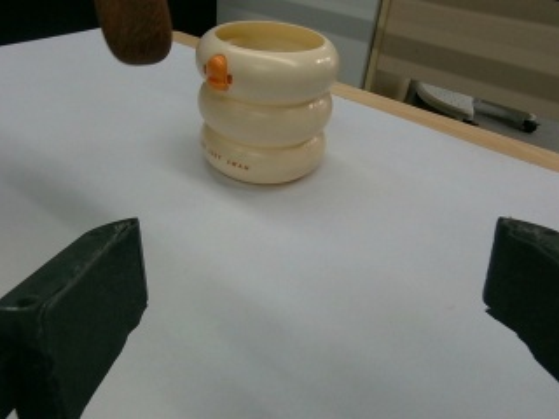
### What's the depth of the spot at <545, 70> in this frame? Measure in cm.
115.3

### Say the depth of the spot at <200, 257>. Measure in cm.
23.3

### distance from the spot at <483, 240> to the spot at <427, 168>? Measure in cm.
9.2

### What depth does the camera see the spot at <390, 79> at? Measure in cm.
165.4

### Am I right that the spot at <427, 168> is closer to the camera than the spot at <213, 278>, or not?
no

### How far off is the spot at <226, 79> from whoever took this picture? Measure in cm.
24.1

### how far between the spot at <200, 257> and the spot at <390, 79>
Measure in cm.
163.3

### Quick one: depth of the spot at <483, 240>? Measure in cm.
26.6

